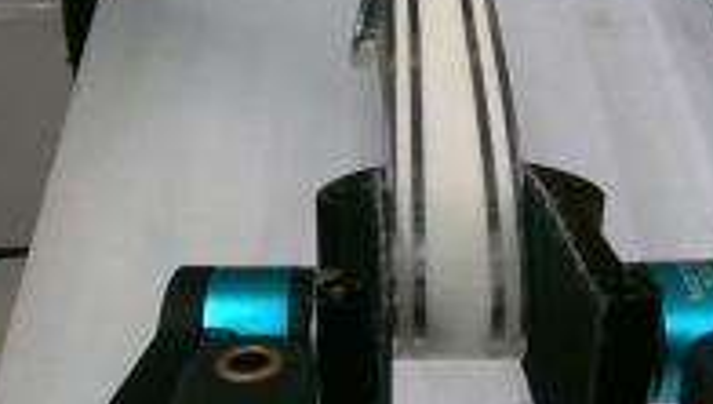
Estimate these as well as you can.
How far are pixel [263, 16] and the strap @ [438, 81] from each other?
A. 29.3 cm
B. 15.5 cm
A
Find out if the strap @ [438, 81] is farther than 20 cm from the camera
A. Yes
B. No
B
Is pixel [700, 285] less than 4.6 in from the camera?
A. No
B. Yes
B
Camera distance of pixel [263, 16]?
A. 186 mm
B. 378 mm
B
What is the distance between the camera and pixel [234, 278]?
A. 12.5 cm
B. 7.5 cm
B
